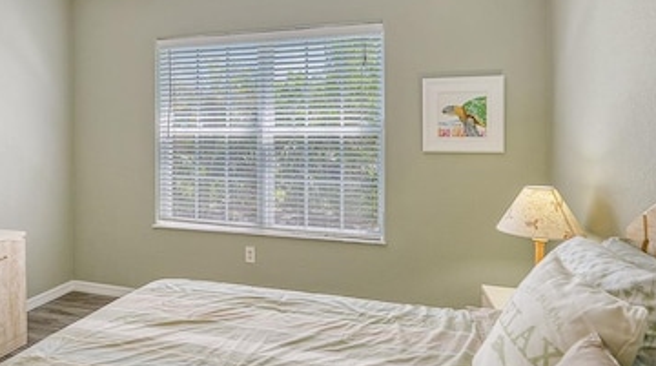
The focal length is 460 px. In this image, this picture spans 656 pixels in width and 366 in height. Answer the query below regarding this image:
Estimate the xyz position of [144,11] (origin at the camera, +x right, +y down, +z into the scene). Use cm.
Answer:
(-153, -142, 350)

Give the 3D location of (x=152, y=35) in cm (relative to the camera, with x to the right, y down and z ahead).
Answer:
(-146, -122, 351)

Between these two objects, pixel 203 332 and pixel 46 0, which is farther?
pixel 46 0

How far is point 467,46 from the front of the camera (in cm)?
317

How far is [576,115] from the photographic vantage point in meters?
2.76

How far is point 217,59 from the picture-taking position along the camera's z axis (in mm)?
3477

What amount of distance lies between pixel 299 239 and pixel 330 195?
1.31 feet

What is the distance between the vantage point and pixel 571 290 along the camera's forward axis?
1320mm

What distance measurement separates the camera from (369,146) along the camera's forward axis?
3.35 meters

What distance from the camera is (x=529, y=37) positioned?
3.14 metres

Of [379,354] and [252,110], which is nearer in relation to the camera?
[379,354]

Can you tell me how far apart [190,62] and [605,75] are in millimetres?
2696

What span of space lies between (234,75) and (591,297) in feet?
9.29

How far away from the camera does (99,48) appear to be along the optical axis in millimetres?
3595

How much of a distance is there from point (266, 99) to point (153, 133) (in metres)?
1.01

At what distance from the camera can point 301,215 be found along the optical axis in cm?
347

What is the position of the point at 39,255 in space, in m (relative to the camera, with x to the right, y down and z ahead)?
(-2.34, 0.59, 3.37)

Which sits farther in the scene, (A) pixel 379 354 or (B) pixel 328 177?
(B) pixel 328 177

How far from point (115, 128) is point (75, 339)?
254 cm

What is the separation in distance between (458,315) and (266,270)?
5.95 ft

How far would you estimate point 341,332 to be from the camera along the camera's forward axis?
1.76 meters
